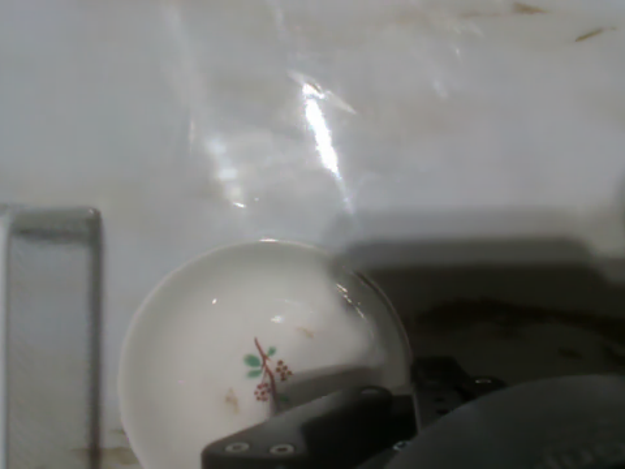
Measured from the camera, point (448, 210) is 218 millimetres away.
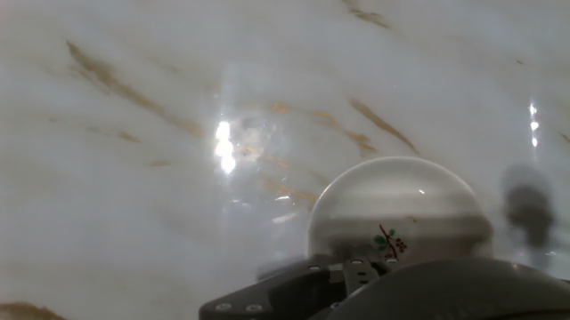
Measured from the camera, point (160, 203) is 235 millimetres away.
